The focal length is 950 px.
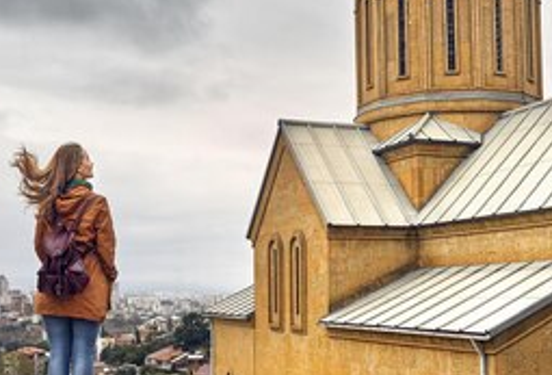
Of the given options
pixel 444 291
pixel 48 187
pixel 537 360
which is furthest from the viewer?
pixel 444 291

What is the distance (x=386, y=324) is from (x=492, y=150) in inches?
181

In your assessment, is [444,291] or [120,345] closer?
[444,291]

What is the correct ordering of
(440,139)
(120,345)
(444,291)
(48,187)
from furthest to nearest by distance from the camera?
(120,345), (440,139), (444,291), (48,187)

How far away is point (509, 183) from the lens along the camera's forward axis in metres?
14.8

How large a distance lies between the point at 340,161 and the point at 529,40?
15.7ft

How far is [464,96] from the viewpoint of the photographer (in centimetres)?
1797

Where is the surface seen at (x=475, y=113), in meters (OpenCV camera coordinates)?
(3.78, -1.40, 17.95)

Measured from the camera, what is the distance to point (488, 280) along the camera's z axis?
1355cm

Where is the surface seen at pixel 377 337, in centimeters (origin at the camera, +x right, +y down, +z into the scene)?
(146, 212, 1374)

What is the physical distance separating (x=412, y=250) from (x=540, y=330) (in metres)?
4.95

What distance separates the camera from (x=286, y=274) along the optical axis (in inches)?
678

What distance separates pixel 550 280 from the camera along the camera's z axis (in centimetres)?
1223

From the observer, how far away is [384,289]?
15.7 metres

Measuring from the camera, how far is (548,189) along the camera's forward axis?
44.4 ft

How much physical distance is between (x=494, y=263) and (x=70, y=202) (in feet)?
27.0

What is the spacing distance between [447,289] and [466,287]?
0.41m

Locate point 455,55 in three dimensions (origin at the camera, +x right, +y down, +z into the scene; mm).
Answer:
(3477, -2554, 18232)

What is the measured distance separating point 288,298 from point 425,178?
322 centimetres

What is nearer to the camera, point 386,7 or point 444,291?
point 444,291

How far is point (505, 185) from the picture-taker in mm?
14818

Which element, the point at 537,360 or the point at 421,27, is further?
the point at 421,27

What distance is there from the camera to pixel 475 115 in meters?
17.9
